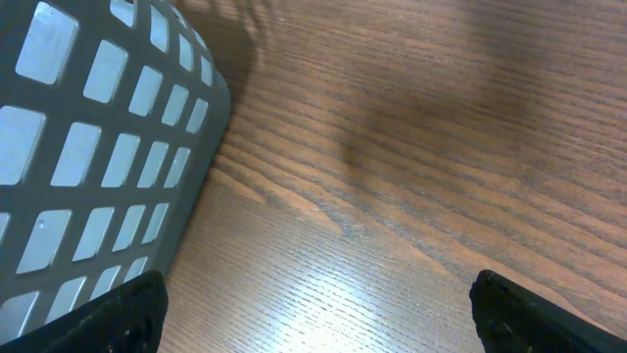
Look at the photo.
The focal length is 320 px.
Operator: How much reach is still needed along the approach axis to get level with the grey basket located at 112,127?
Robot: Roughly 51 millimeters.
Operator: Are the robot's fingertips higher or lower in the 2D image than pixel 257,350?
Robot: Higher.
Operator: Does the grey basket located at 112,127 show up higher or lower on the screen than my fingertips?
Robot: Higher.
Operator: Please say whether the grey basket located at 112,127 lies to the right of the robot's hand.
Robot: No
